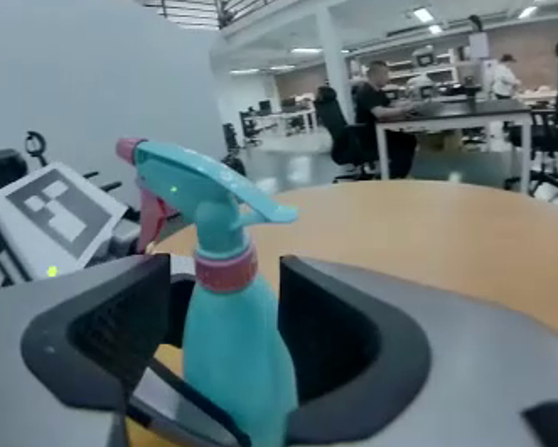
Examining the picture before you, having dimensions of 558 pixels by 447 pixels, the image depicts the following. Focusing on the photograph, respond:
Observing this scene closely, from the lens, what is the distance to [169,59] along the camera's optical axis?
2.236 meters

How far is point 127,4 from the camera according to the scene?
159.8 centimetres

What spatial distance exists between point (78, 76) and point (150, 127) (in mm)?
901

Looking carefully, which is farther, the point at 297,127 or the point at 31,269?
the point at 297,127

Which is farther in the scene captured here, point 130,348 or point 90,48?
point 90,48

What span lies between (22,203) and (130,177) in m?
2.472

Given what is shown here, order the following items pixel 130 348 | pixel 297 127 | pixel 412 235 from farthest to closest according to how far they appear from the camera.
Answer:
pixel 297 127
pixel 412 235
pixel 130 348

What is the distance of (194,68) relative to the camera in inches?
102.38

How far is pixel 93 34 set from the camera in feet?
4.679

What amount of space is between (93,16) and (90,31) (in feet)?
0.562

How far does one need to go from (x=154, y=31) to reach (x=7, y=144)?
1916 mm

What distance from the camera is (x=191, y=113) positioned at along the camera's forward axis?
269.2cm

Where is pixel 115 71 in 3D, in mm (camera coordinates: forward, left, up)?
(1735, 1497, 1336)

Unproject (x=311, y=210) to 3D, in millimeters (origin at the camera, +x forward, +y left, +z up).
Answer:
(733, -89, 36)

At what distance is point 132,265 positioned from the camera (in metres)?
0.080

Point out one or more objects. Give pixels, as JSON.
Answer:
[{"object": "collar", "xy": [223, 265]}, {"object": "bottle", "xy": [236, 344]}]

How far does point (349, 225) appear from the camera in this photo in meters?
0.630

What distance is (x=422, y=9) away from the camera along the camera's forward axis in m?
3.133
